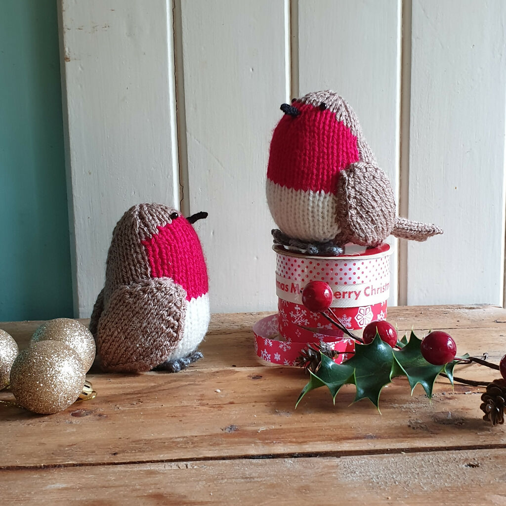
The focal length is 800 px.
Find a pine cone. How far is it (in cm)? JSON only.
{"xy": [314, 356], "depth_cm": 46.6}
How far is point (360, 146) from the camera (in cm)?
50.1
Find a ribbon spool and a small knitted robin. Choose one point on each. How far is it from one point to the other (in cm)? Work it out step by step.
Ribbon spool: at (347, 303), depth ≈ 51.1 cm
Small knitted robin: at (330, 182), depth ≈ 49.1 cm
Difference in the image plane ≈ 7.7 cm
Depth difference = 51.1 − 49.1 = 2.0 cm
Distance = √(difference in the image plane² + depth difference²) = √(7.7² + 2.0²) = 8.0 cm
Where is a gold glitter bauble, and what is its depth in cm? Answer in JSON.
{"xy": [47, 377], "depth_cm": 43.4}
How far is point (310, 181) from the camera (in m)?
0.49
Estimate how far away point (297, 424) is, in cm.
43.2
